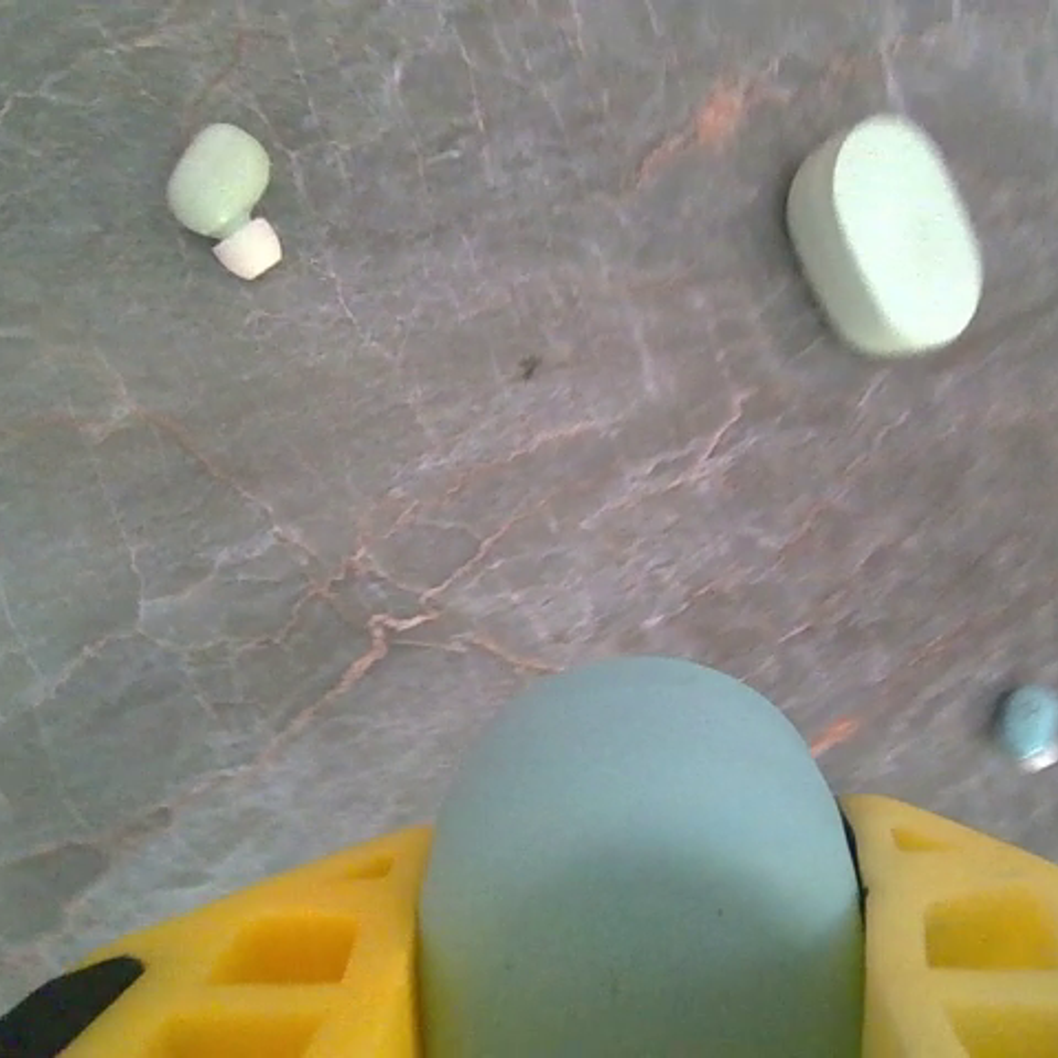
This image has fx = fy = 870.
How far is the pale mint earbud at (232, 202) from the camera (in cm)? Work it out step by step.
Real size: about 1.9 cm
Opposite edges: (201, 234), (270, 165)
Apparent size = sqrt((270 - 201)^2 + (234 - 165)^2) = 98 px
Depth = focal length * real size / apparent size = 870 * 1.9 / 98 = 16.9 cm
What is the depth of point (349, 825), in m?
0.188
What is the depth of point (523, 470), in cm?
20.2
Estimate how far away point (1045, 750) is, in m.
0.265
